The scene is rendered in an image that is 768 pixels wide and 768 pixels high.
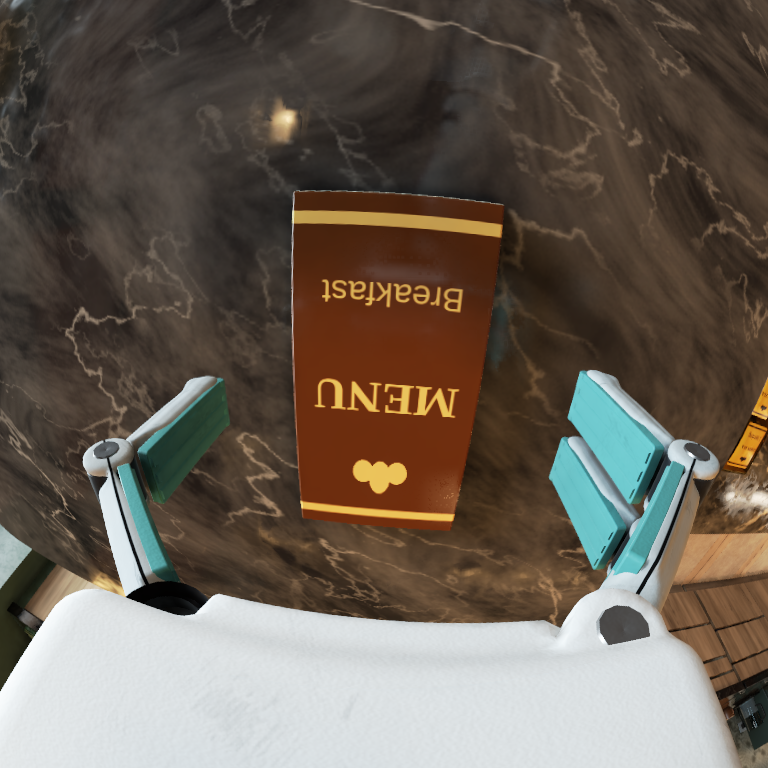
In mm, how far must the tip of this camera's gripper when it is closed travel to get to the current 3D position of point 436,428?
55

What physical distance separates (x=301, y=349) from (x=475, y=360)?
0.076 meters

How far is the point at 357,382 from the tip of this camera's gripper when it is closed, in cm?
4.7

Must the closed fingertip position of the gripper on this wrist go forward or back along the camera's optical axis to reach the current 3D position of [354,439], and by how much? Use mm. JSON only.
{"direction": "forward", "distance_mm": 55}

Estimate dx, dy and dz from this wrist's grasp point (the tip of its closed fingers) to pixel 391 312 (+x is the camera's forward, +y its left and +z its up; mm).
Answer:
(29, 1, 40)

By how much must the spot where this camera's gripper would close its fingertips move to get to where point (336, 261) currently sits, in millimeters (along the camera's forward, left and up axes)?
(21, 23, 60)

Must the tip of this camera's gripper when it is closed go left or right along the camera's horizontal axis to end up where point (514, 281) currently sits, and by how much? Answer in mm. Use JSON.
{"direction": "right", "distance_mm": 53}

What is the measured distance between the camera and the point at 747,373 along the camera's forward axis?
0.165 m

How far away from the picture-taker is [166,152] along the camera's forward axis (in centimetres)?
14.0

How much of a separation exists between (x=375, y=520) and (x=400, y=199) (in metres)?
0.162

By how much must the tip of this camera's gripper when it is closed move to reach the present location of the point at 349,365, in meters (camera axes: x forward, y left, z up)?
(0.040, 0.019, 0.019)

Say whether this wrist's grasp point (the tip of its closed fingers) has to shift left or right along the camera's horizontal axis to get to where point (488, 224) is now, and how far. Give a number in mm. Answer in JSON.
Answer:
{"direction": "right", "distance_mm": 37}

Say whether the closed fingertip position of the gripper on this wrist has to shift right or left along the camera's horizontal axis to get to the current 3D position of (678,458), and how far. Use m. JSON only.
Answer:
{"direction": "right", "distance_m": 0.064}

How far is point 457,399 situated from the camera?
6.83 inches

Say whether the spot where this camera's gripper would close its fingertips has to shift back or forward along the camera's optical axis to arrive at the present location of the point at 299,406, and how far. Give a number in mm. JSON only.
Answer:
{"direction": "forward", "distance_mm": 50}

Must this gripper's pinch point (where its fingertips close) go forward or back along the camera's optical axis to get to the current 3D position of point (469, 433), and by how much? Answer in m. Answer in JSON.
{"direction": "forward", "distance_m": 0.050}

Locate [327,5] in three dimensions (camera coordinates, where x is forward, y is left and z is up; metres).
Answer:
(0.110, 0.025, 0.165)

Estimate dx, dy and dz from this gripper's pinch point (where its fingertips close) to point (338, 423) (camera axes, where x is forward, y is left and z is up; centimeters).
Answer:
(5.2, 2.6, -0.8)

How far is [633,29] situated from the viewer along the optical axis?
10.0 cm
